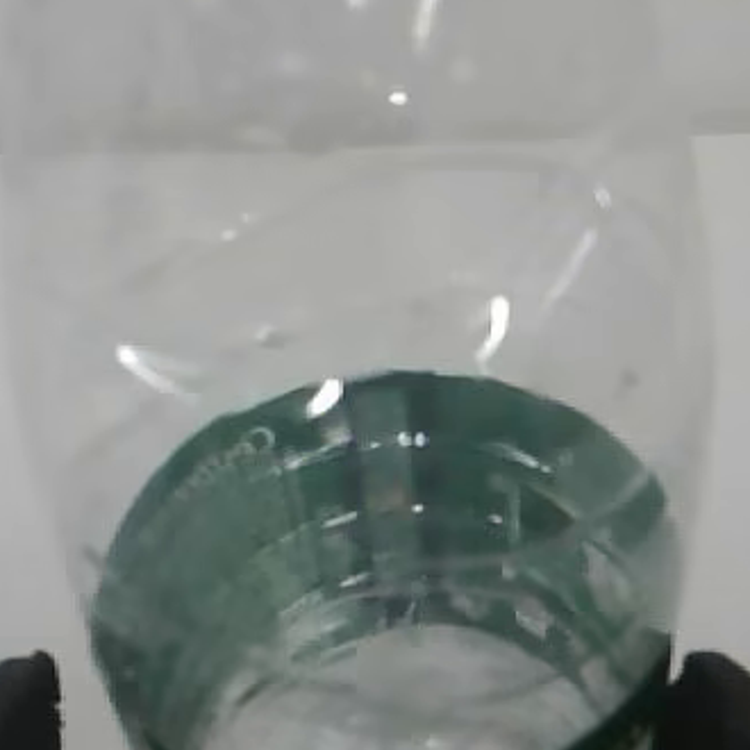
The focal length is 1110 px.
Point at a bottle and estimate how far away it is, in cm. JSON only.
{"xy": [360, 287], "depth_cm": 30.6}
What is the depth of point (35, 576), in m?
0.228
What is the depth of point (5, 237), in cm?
35.1
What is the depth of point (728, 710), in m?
0.100
